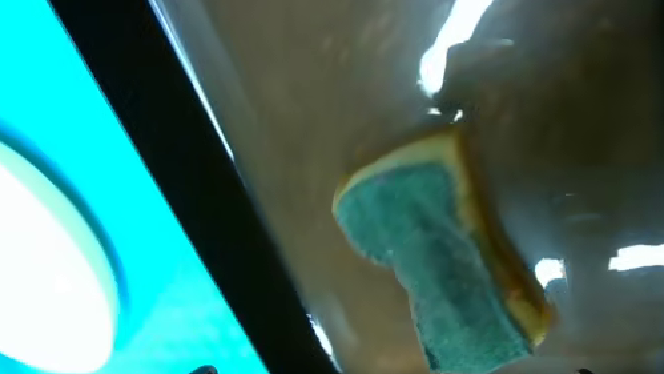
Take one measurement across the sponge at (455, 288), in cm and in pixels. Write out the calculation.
Physical span ≈ 10.8 cm
Edge pixels: (386, 155), (497, 367)
Span in the image = √((497 - 386)² + (367 - 155)²) = 239 px
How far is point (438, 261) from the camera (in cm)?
18.3
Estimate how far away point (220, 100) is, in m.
0.19
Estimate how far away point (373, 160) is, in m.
0.18
